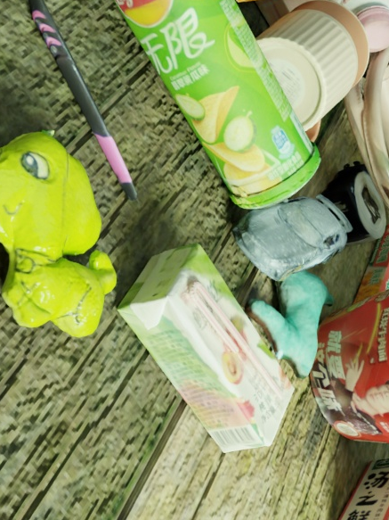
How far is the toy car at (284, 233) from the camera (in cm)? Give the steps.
Edge pixels: (244, 255), (343, 212)
Physical size ~ 8.0 cm
Size in pixels = sqrt((343 - 244)**2 + (255 - 212)**2) = 108 px
Focal length ~ 820 px
Distance = focal length * physical size / size in pixels = 820 * 8.0 / 108 = 60.7 cm
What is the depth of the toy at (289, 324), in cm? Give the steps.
Edge pixels: (252, 300), (305, 377)
Physical size ~ 6.9 cm
Size in pixels = sqrt((305 - 252)**2 + (377 - 300)**2) = 93 px
Distance = focal length * physical size / size in pixels = 820 * 6.9 / 93 = 60.8 cm
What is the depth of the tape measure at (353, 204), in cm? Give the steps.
Edge pixels: (342, 168), (379, 238)
Physical size ~ 7.2 cm
Size in pixels = sqrt((379 - 342)**2 + (238 - 168)**2) = 79 px
Distance = focal length * physical size / size in pixels = 820 * 7.2 / 79 = 74.7 cm
